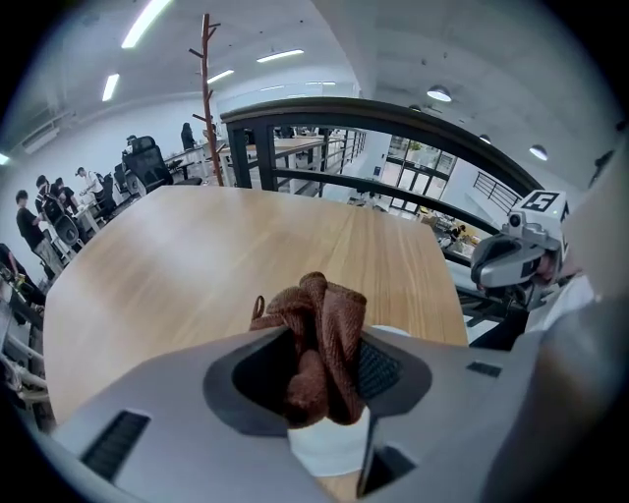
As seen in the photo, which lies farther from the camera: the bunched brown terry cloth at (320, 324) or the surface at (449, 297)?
surface at (449, 297)

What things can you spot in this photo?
I can see a wooden table, a brown cloth, grey gripper parts, a dark railing, a wooden coat stand, office chairs, several people and ceiling lights.

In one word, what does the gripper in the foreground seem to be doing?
Holding

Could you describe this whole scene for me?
A wide, fisheye view looks over a light wooden table in a bright office, with a bunched brown cloth in the jaws of a grey gripper at the bottom. People and office chairs are off to the left, and a dark railing runs behind the table. On the right, another gripper-like device with a black-and-white marker on it can be seen.

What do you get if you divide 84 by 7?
Dividing 84 by 7 gives 12.

